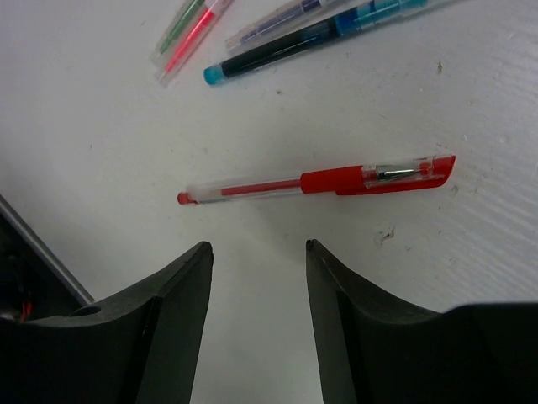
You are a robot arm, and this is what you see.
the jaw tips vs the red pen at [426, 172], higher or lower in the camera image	lower
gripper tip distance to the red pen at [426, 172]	7.8cm
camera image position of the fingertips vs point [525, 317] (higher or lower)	higher
